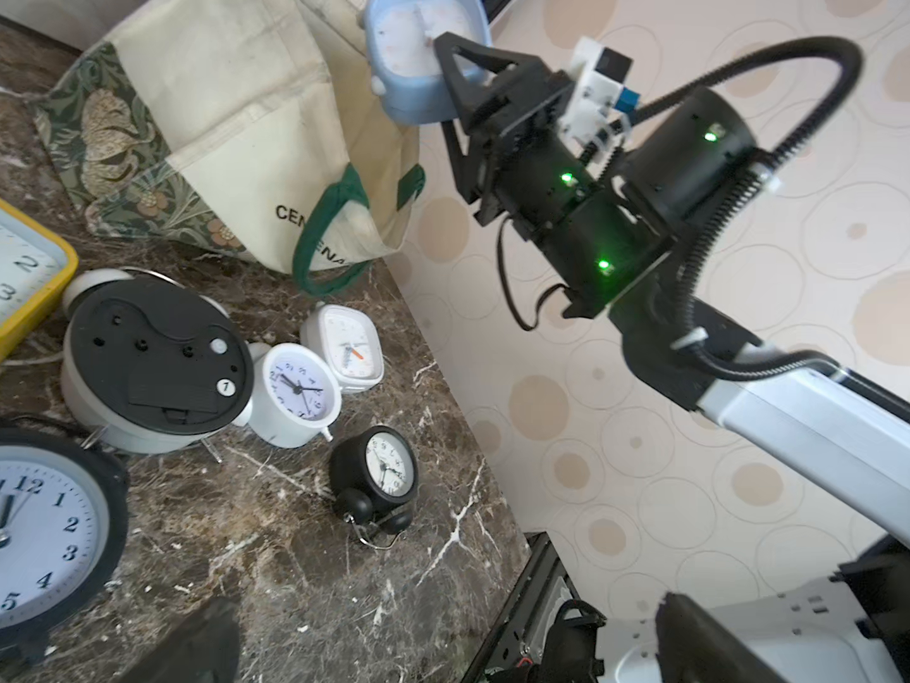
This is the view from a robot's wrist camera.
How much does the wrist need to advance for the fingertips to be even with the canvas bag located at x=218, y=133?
Looks like 12.8in.
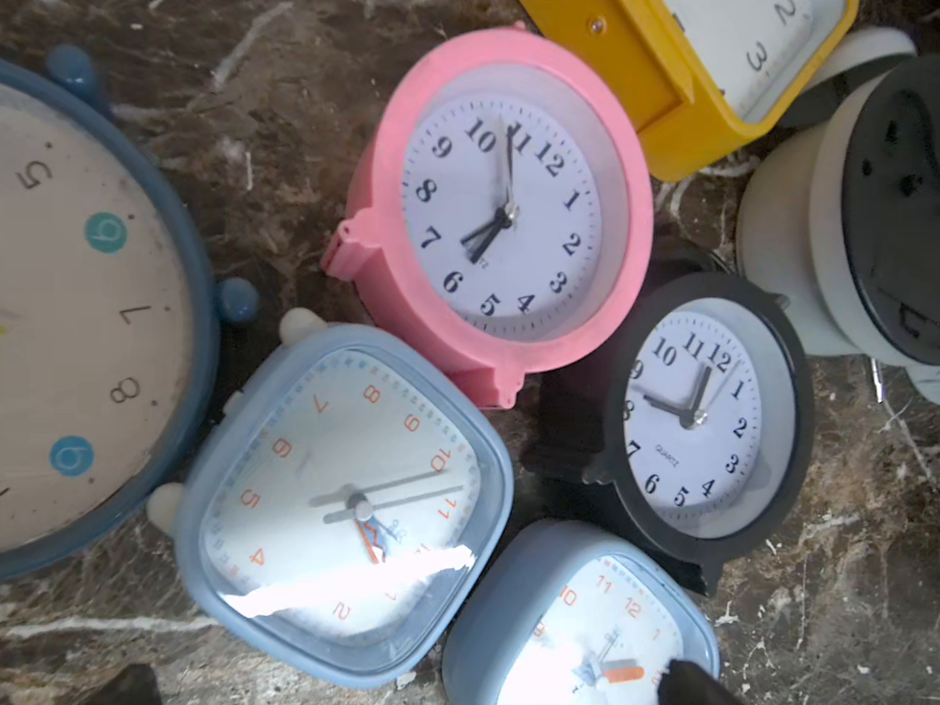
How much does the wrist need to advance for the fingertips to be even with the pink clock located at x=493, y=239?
Looks like 4.8in.
